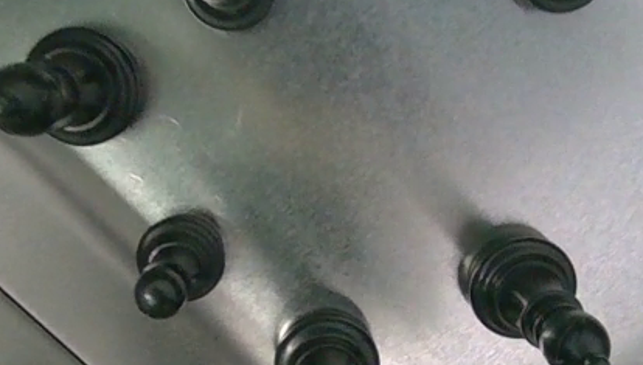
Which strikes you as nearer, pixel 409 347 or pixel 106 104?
pixel 106 104

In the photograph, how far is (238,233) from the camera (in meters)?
0.12

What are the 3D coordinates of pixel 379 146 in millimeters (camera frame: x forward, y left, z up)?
(122, -11, 6)

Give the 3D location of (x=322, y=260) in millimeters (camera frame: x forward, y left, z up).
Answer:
(126, 0, -15)

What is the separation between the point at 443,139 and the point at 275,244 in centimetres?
3.6

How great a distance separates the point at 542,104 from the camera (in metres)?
0.12

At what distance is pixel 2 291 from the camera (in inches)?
4.94

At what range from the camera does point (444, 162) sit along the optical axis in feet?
0.40

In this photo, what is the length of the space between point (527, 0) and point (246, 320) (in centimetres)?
7.7

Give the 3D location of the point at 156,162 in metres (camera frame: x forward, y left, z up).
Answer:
(0.121, 0.030, 0.003)

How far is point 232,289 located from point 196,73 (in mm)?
40

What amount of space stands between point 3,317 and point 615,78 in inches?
4.81

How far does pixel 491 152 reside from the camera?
0.12 m

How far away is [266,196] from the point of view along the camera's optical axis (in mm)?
123

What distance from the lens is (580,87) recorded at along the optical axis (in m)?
0.12

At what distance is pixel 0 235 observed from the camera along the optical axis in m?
0.12

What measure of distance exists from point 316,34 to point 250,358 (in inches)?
2.45

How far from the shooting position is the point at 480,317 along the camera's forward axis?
0.12 metres
